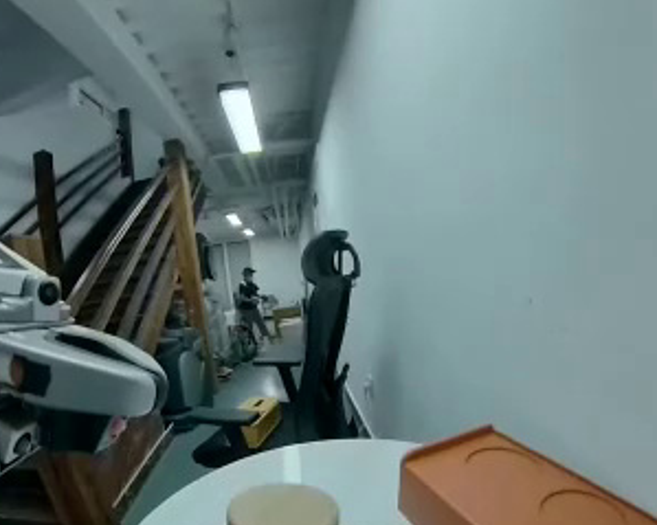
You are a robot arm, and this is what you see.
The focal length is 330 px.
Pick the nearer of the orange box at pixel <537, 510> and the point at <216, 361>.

the orange box at pixel <537, 510>

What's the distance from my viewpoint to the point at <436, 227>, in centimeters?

89.8 centimeters

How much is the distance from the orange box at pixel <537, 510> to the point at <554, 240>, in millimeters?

374 millimeters

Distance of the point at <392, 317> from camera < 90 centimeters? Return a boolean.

false

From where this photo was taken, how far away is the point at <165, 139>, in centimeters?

283.0 centimeters

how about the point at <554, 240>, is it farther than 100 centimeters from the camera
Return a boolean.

false

